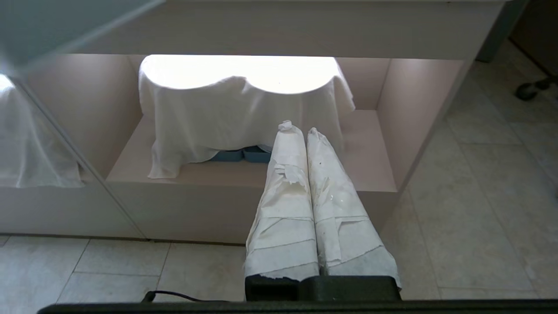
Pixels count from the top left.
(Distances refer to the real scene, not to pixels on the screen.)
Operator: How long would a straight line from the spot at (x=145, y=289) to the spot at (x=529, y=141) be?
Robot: The distance is about 189 cm.
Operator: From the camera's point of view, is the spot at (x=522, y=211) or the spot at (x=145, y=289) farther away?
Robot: The spot at (x=522, y=211) is farther.
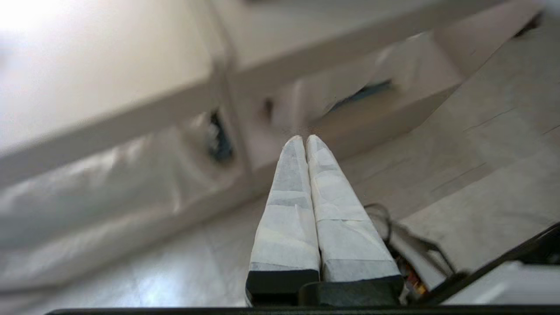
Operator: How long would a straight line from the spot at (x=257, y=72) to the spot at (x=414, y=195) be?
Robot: The distance is about 114 cm.
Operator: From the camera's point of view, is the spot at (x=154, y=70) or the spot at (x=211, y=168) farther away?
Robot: The spot at (x=211, y=168) is farther.
